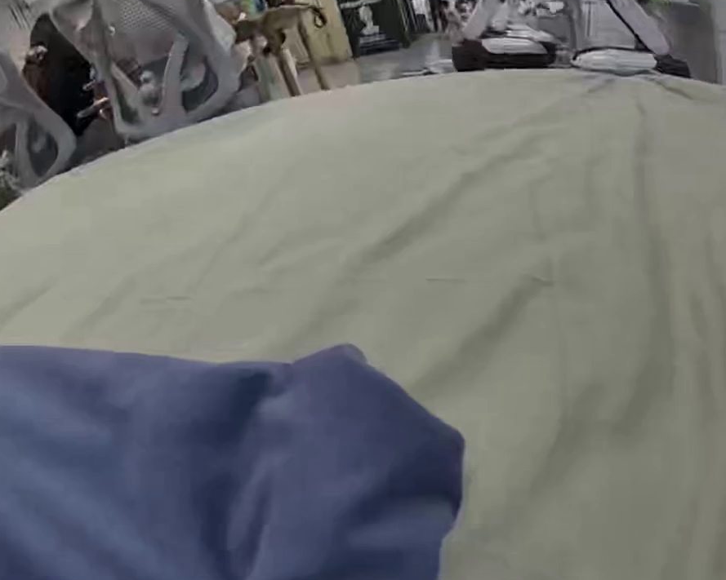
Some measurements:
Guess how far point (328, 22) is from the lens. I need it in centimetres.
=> 615.3 centimetres
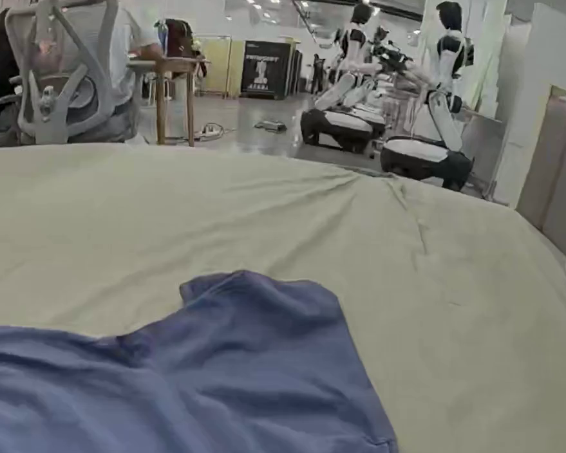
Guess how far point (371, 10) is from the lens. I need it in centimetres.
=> 330.7 centimetres
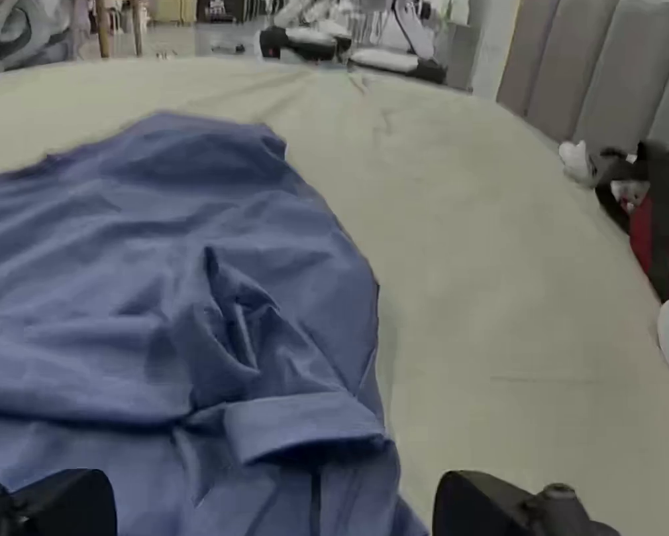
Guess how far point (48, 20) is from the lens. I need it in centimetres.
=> 91.6 centimetres
